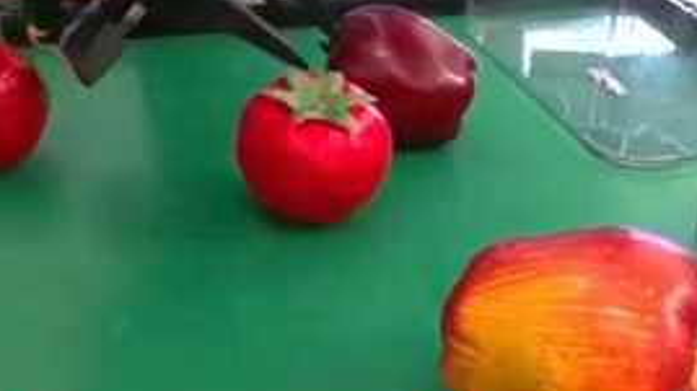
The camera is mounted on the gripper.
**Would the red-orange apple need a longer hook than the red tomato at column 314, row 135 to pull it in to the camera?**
no

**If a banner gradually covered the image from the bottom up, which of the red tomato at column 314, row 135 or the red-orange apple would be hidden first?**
the red-orange apple

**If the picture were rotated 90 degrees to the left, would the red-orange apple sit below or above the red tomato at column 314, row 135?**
above

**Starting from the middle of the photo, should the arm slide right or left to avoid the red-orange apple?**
left

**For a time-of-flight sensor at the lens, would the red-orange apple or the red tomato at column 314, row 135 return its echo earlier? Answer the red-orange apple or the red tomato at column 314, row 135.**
the red-orange apple

